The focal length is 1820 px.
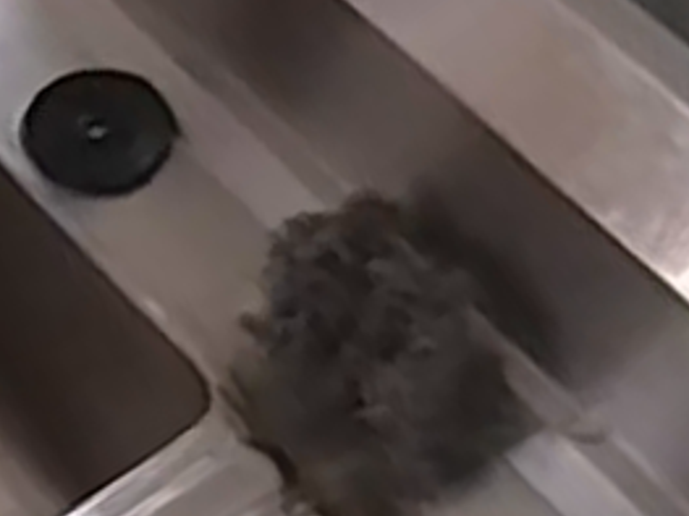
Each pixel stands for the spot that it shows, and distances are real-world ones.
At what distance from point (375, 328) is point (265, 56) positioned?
0.909 feet

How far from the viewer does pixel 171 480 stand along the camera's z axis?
1.906ft

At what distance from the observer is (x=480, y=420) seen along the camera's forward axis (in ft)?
1.910

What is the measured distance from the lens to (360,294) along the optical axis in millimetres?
583

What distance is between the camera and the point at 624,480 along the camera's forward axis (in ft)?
1.955

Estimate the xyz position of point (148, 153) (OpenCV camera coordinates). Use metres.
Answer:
(-0.071, -0.038, 0.658)

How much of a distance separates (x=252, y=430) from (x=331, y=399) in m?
0.035

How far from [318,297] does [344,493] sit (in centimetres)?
6.4

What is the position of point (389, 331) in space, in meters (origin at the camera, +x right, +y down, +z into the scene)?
(0.014, 0.023, 0.573)

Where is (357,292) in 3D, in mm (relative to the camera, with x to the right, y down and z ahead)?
(4, 11, 584)

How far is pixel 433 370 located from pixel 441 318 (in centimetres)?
1.7

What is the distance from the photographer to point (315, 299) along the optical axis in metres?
0.586

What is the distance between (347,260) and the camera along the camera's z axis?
59.1cm

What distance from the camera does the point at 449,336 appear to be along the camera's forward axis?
0.577 m

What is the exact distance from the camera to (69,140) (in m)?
0.660

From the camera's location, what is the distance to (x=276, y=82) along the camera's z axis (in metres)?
0.829
